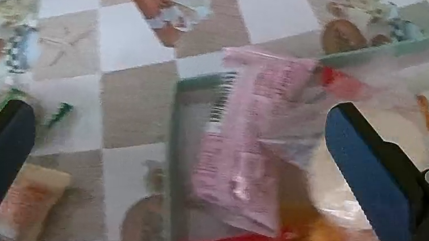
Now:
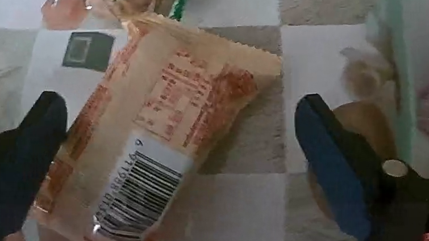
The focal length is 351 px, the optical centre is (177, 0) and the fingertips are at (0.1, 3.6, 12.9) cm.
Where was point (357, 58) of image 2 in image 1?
[155, 166]
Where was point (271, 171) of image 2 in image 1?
[96, 240]
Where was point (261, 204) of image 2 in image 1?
out of view
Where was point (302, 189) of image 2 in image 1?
out of view
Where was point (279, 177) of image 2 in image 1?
out of view
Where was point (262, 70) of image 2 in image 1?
[56, 183]
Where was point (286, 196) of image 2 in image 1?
out of view
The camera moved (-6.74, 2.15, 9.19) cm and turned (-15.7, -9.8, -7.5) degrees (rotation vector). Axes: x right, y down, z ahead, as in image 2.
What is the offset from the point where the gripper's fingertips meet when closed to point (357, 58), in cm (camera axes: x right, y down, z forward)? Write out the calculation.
Same point in image 1: (155, 166)
Lens distortion: too large to triangulate
Estimated depth ≈ 14.0 cm
Right of the camera ≈ 8.0 cm
Down from the camera ≈ 2.6 cm
Offset = (right, down, depth) - fingertips = (8.0, 2.6, 14.0) - (0.1, 3.6, 12.9) = (7.9, -1.0, 1.1) cm
Between the fingers? no
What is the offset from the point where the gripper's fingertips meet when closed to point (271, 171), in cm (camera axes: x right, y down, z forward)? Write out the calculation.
Same point in image 1: (96, 240)
Lens distortion: too large to triangulate
Estimated depth ≈ 12.2 cm
Right of the camera ≈ 3.7 cm
Down from the camera ≈ 6.7 cm
Offset = (right, down, depth) - fingertips = (3.7, 6.7, 12.2) - (0.1, 3.6, 12.9) = (3.6, 3.1, -0.7) cm
Between the fingers? no
